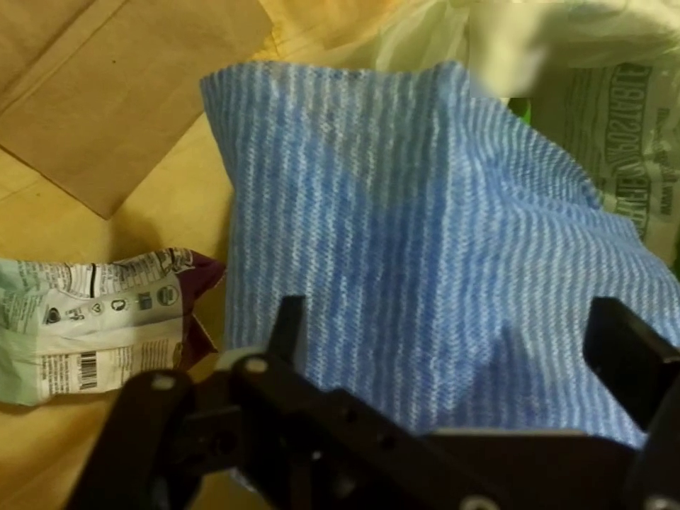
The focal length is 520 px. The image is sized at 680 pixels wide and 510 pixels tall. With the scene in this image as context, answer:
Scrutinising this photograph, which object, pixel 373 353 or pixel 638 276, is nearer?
pixel 373 353

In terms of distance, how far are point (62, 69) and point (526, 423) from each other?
0.932ft

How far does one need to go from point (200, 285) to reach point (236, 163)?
0.520 ft

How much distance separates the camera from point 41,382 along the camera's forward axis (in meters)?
0.279

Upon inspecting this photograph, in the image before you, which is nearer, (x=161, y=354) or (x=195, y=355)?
(x=161, y=354)

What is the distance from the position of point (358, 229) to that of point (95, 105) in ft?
0.659

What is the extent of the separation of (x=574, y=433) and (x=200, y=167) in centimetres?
29.9

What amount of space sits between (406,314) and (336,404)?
7.9cm

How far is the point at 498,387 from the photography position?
172 mm

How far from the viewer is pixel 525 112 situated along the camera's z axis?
268 mm

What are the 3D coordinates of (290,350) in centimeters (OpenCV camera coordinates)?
(-1.2, 2.3, 12.6)

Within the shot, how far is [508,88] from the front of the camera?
0.197 meters

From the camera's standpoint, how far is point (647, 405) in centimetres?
12.8

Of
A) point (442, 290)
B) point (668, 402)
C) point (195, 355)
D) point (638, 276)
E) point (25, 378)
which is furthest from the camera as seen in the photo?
point (195, 355)

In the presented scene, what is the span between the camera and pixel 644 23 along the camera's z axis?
0.741 ft

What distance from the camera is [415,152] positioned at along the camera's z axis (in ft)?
0.562

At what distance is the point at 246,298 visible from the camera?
0.619 feet

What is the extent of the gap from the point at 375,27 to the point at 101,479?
386 millimetres

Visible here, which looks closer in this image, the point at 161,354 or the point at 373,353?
the point at 373,353

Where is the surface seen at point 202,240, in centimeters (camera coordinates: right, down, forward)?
(-9.5, -1.0, 36.3)

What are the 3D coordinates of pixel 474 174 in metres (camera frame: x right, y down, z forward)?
(0.044, -0.026, 0.168)

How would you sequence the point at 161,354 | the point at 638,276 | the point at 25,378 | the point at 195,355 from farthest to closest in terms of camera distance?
the point at 195,355 → the point at 161,354 → the point at 25,378 → the point at 638,276

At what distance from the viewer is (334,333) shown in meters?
0.180
